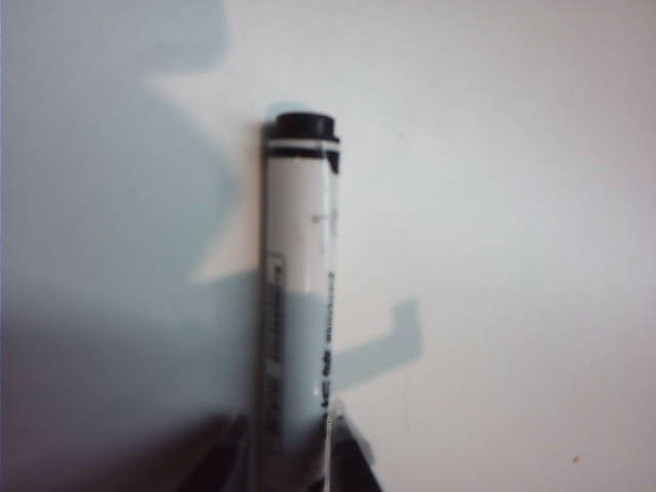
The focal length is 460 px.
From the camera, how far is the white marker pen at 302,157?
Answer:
9.5cm
